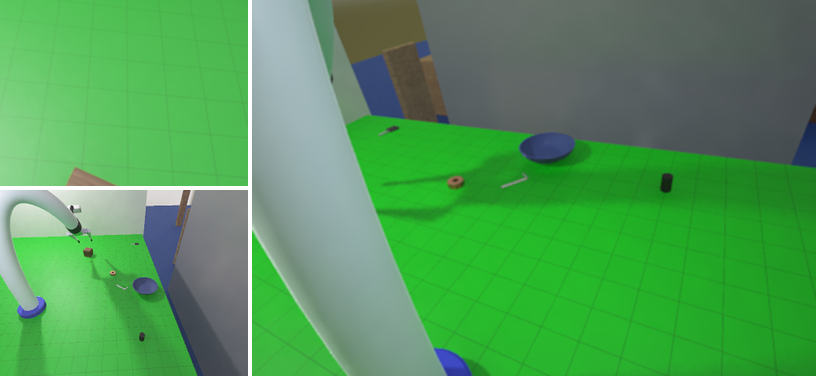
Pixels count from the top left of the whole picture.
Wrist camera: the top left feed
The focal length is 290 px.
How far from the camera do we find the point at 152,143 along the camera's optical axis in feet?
0.896

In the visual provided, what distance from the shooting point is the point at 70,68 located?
0.302 metres

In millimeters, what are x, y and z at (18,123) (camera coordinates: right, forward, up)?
(-97, 257, -27)

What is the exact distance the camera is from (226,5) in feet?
1.317

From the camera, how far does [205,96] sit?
31.5 cm

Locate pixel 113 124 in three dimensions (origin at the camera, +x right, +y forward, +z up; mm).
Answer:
(-11, 276, -30)

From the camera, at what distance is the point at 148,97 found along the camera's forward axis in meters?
0.300

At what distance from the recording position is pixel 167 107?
0.298 metres

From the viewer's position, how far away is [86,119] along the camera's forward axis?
0.273m

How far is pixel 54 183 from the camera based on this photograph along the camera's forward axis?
23.4 cm

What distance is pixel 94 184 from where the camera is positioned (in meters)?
0.201
